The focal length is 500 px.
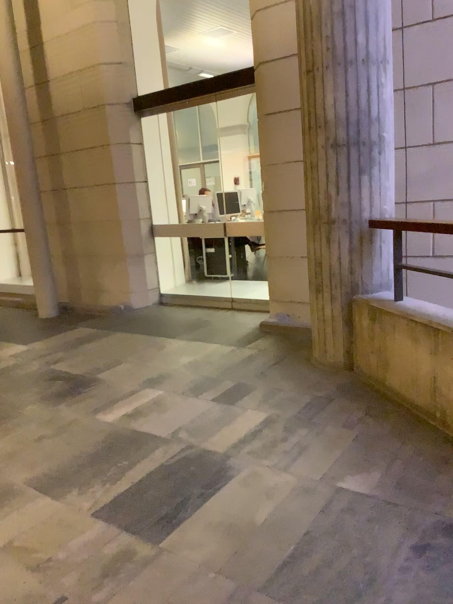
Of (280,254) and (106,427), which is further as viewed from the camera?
(280,254)

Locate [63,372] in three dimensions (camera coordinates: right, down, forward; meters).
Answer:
(-1.17, 0.56, 3.63)

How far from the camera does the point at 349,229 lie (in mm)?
2949

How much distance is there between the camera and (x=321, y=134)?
2922 mm

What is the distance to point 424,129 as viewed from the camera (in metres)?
3.45

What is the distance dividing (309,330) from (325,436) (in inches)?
66.8

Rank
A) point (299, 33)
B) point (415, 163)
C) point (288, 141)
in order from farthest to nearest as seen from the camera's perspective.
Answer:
point (288, 141) > point (415, 163) > point (299, 33)

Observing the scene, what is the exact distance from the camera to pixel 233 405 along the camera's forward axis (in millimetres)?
2805

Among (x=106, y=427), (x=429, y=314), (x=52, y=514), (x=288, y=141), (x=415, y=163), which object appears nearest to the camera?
(x=52, y=514)

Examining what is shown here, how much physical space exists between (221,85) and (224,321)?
2205 millimetres

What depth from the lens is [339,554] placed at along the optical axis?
160 centimetres

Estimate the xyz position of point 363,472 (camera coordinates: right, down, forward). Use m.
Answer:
(0.56, 0.71, 2.03)

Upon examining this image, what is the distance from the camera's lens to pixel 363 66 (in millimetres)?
2797

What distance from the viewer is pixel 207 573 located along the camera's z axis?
1.57 metres

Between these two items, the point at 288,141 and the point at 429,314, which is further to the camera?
the point at 288,141

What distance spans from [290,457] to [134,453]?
2.41ft

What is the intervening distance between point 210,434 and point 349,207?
4.93 feet

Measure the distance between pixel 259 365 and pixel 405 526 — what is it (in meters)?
1.78

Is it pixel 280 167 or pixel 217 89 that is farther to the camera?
pixel 217 89

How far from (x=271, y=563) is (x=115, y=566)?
504 mm

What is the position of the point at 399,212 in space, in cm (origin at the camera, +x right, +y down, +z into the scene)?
(128, -61, 370)

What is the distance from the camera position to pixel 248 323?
4.55 meters

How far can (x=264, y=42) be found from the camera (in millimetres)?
4090
